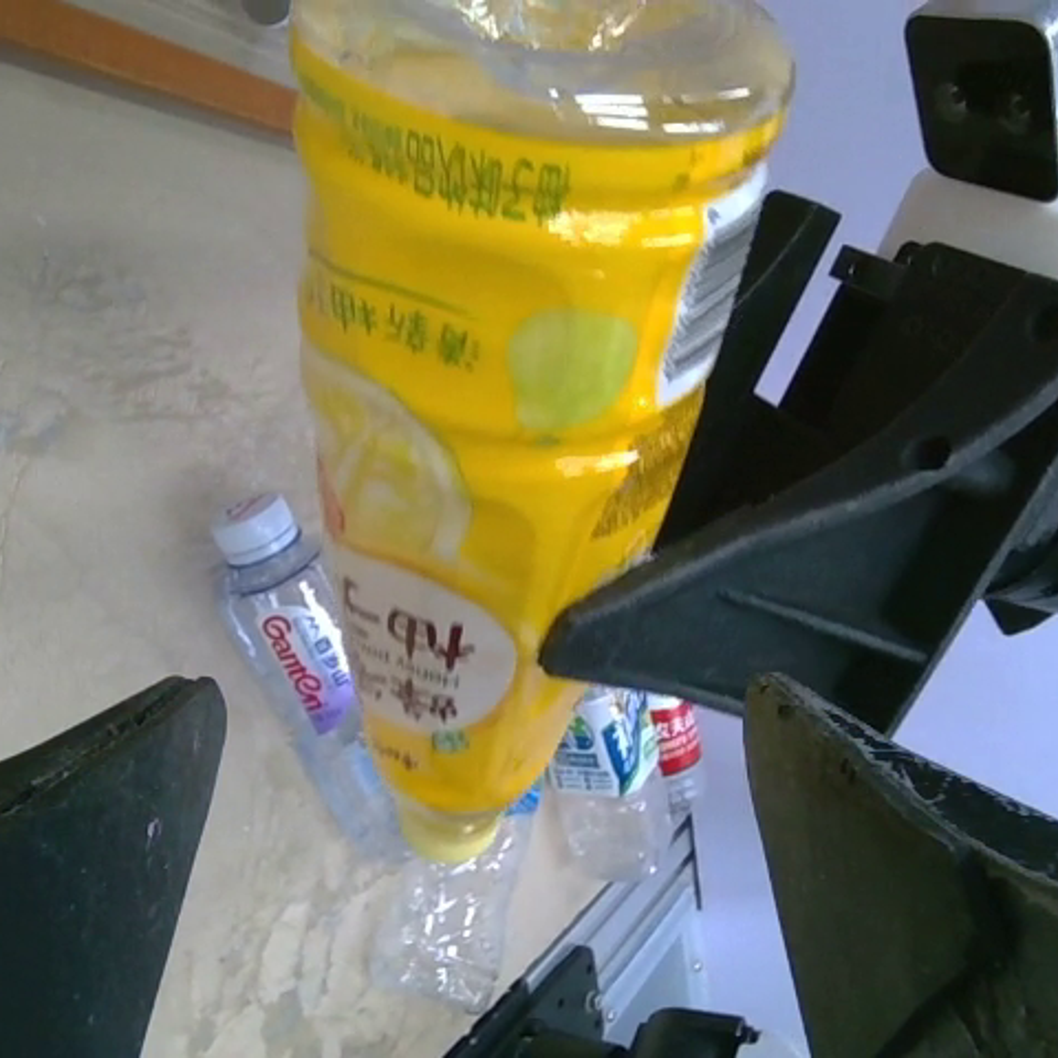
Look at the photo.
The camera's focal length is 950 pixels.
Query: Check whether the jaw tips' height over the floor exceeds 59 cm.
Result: no
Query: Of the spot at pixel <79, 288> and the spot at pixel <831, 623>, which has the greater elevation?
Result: The spot at pixel <831, 623> is higher.
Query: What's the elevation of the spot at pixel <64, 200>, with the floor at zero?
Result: Its height is 0.0 cm.
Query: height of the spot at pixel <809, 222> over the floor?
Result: It's 26.9 cm up.
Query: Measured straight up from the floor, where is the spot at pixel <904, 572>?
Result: It's 28.9 cm up.
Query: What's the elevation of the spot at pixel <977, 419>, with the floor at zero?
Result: It's 30.6 cm up.
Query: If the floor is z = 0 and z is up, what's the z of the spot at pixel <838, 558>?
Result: Its height is 27.9 cm.
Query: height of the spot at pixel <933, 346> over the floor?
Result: Its height is 29.5 cm.
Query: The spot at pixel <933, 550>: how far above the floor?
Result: Its height is 29.5 cm.
